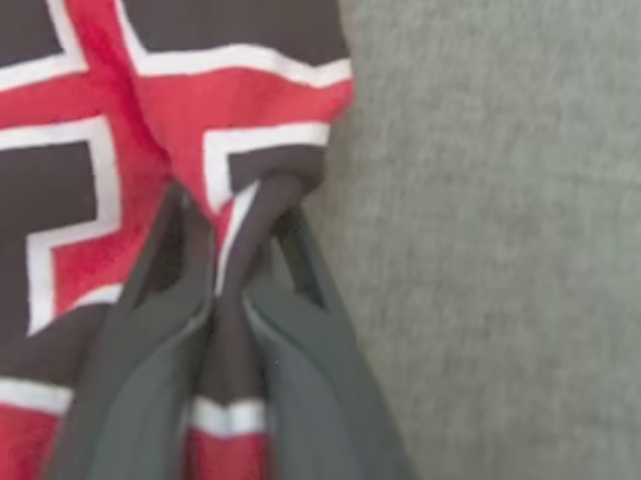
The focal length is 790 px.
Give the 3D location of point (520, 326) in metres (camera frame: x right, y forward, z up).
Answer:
(0.026, 0.111, -0.011)

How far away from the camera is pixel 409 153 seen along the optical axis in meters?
0.121

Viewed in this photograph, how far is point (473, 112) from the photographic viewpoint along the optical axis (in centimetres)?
12.3

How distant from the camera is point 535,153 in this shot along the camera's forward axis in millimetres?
121

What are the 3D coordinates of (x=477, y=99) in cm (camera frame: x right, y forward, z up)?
(2.5, 12.4, 2.2)

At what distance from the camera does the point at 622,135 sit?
0.398 ft

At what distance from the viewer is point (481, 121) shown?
0.123m

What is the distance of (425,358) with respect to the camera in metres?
0.110

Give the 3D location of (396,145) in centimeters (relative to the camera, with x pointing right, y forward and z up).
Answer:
(1.2, 12.1, 1.5)

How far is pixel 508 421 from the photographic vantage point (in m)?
0.107

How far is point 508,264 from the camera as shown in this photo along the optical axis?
4.48 inches

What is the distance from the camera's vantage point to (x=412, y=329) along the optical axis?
0.111 metres
